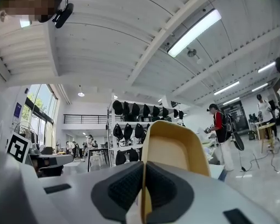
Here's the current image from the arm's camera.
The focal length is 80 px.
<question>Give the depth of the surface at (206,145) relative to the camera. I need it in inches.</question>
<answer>54.9 inches.</answer>
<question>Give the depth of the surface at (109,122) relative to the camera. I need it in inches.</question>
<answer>66.2 inches.</answer>
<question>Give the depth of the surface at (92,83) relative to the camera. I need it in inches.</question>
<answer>78.5 inches.</answer>
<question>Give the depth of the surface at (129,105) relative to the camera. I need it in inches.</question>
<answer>63.6 inches.</answer>
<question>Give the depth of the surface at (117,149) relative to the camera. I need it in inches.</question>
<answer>45.0 inches.</answer>
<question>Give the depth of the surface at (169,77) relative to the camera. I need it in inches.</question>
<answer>98.4 inches.</answer>
